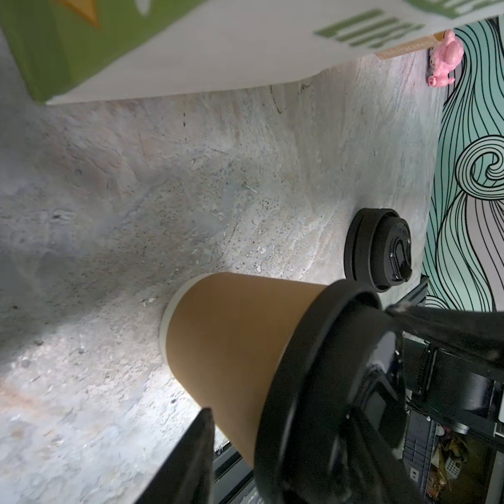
Operator: Required end-effector translation to the tan coffee cup located at column 235, row 345?
Robot: Left by 0.6 in; up by 0.4 in; forward by 0.9 in.
